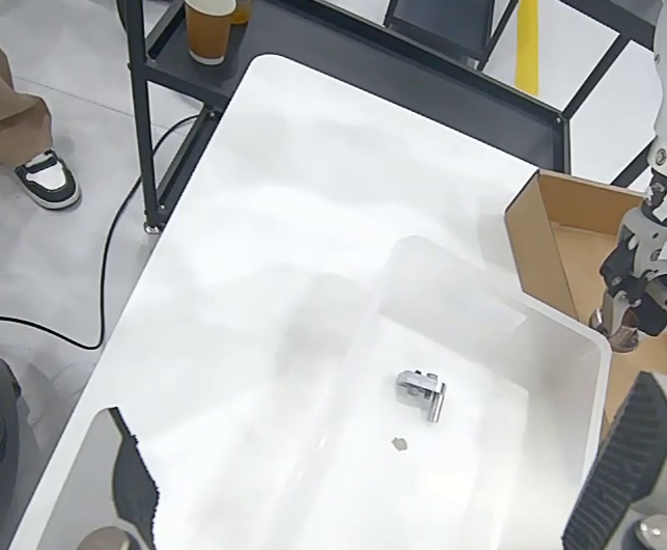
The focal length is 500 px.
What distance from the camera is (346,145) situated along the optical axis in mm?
537

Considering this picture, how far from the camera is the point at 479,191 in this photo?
0.554 meters

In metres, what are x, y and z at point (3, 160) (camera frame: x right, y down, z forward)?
(-0.627, -0.212, 1.042)

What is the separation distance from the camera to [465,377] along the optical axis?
42.9cm

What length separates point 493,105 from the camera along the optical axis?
3.138 feet

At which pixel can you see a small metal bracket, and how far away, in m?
[423,393], 0.411 m

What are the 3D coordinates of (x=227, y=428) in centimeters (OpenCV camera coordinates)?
(-7.8, 11.4, 36.2)

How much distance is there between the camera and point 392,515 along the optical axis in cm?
35.3

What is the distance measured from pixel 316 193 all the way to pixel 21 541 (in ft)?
1.158

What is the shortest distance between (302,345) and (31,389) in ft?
2.393

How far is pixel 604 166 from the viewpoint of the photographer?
1.601 meters

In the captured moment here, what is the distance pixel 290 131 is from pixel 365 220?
0.396 ft

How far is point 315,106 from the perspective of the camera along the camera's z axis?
1.817 ft

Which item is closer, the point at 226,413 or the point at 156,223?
the point at 226,413

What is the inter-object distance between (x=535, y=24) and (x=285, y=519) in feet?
6.362

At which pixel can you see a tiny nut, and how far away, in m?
[401, 442], 0.385 m

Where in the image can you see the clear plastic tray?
(577, 350)

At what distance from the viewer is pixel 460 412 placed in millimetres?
410

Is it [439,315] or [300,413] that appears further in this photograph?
[439,315]
